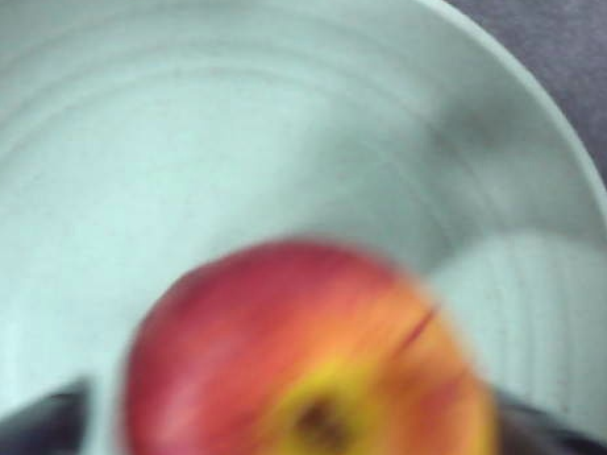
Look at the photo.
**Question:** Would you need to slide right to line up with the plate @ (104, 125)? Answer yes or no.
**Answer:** No

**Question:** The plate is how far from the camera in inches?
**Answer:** 6.1 inches

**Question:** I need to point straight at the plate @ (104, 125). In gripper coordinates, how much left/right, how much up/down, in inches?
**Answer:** Left 1.8 inches, then up 2.1 inches

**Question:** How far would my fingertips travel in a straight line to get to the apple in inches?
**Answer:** 1.6 inches

